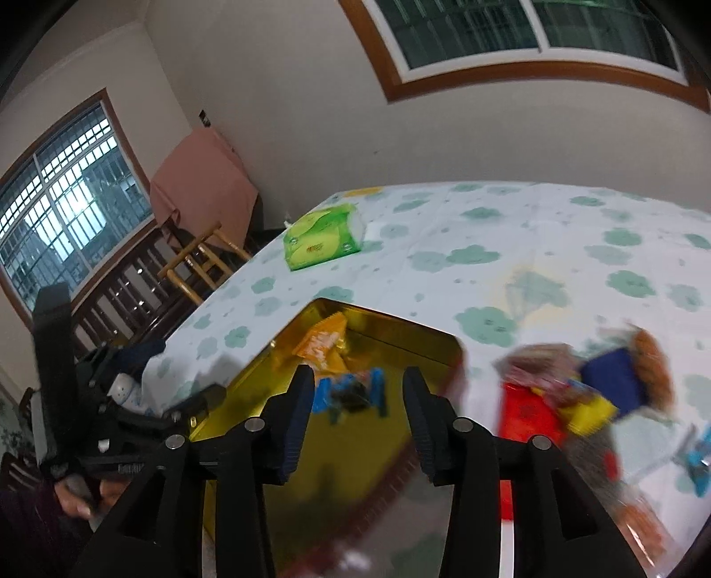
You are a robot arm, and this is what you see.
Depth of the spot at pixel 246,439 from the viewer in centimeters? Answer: Approx. 7.1 cm.
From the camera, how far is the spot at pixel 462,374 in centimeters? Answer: Approx. 18.1 cm.
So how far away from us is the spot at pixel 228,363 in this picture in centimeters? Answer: Approx. 35.6 cm.
